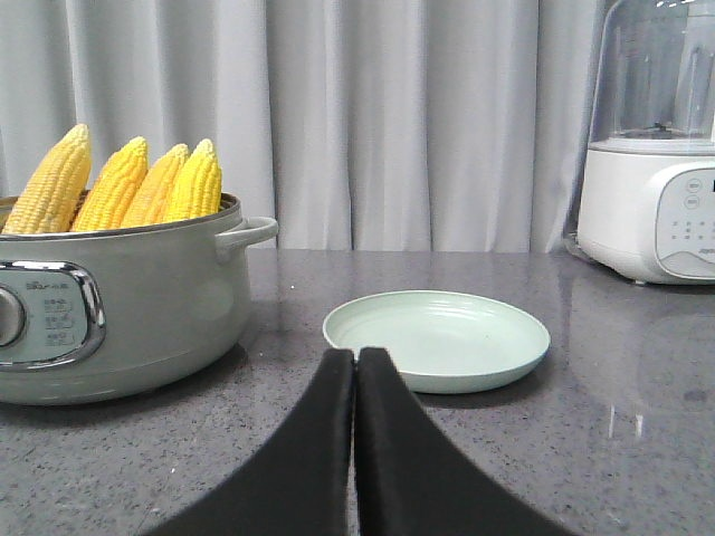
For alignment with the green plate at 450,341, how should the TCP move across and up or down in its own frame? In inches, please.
To center the green plate at 450,341 on the tool axis, the gripper moves 3.3 in right and 7.5 in down.
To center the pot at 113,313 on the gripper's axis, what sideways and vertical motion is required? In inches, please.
In the gripper frame, pointing the fingers straight at the pot at 113,313 calls for a shift of 6.5 in left and 4.1 in down.
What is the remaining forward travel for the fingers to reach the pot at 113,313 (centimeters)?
Along the tool axis, the pot at 113,313 sits beyond the tool tip by 23.3 cm.
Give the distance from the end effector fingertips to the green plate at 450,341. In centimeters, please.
Measured from the fingertips, the green plate at 450,341 is 39.9 cm away.
